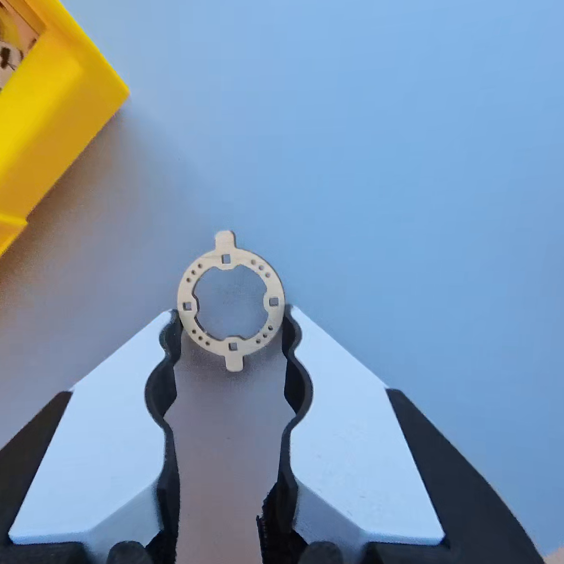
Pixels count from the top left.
Looking at the spot at pixel [52, 505] and the spot at pixel [236, 10], the one further back is the spot at pixel [236, 10].
Between the spot at pixel [152, 534] and the spot at pixel [208, 44], the one more in the foreground is the spot at pixel [152, 534].
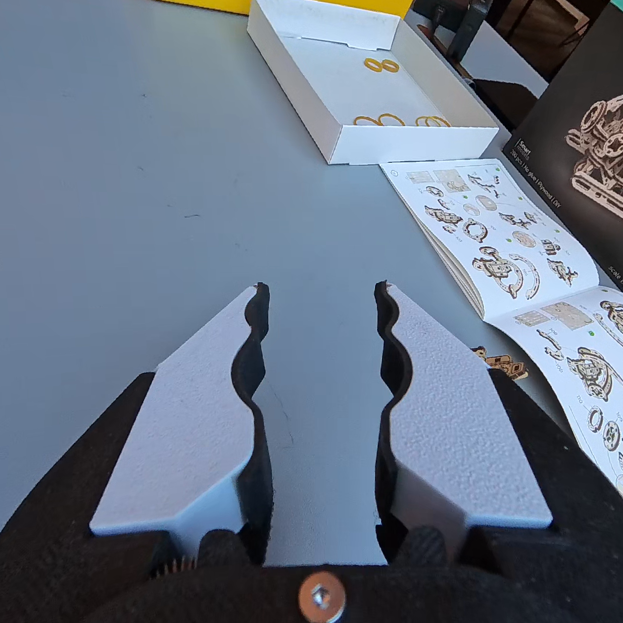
Looking at the spot at pixel [265, 189] and the spot at pixel [253, 335], the one further back is the spot at pixel [265, 189].
Between the spot at pixel [206, 452] and the spot at pixel [377, 182], the one more in the foreground is the spot at pixel [206, 452].
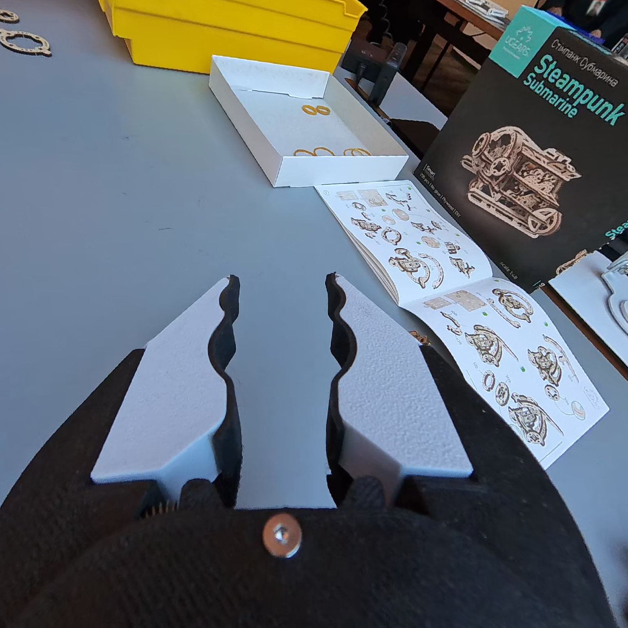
Looking at the spot at pixel [156, 232] and the spot at pixel [86, 409], the one further back is the spot at pixel [156, 232].
Between the spot at pixel [568, 54] and the spot at pixel [409, 509], the one more in the foreground is the spot at pixel [409, 509].
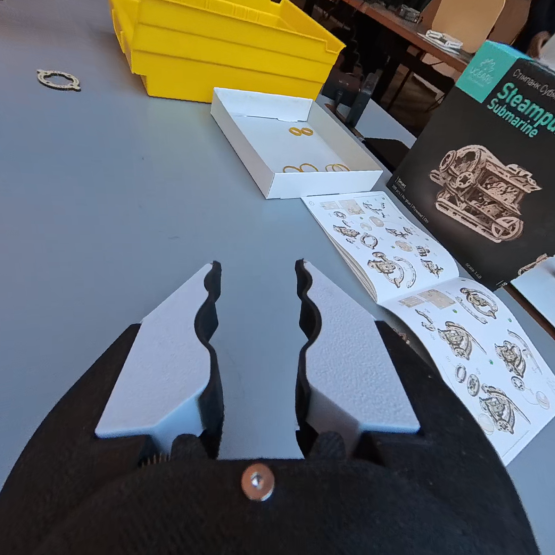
Looking at the spot at pixel [112, 208] and the spot at pixel [414, 129], the one further back is the spot at pixel [414, 129].
Between the spot at pixel [254, 46] and the spot at pixel [515, 324], the one more in the foreground is the spot at pixel [515, 324].
